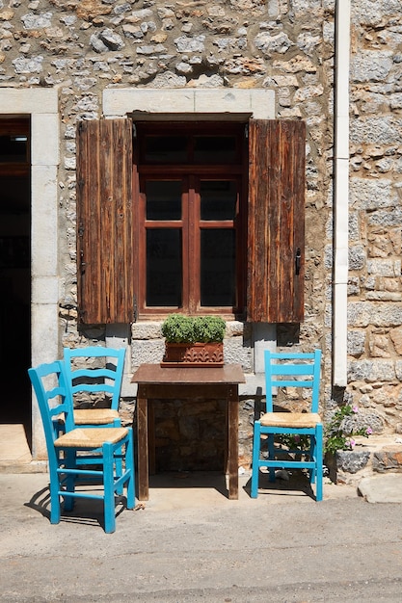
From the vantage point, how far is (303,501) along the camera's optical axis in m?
4.55

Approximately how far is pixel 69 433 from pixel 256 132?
255cm

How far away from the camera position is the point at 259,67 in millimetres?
5059

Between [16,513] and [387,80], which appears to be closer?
[16,513]

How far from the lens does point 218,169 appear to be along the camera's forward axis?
526cm

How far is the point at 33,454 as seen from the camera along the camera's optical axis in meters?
5.16

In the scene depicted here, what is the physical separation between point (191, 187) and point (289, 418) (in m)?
1.94

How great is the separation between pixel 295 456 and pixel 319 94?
2.73 meters

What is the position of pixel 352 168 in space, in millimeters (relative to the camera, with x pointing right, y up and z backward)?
(1153, 1017, -5156)

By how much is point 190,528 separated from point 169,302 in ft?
6.14

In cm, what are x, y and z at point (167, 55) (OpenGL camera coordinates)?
(-25, 184, -504)

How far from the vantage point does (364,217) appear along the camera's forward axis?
5176 mm

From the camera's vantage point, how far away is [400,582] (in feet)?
10.9

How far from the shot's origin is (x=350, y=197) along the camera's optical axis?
516cm

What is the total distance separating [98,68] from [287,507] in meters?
3.41

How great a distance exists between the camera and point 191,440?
5.18m

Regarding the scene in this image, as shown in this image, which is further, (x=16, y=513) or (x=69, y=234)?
(x=69, y=234)

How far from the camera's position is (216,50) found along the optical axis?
505 cm

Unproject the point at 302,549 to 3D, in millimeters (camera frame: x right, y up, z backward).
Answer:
(556, -1363, -3717)

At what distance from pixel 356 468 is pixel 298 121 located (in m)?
2.56
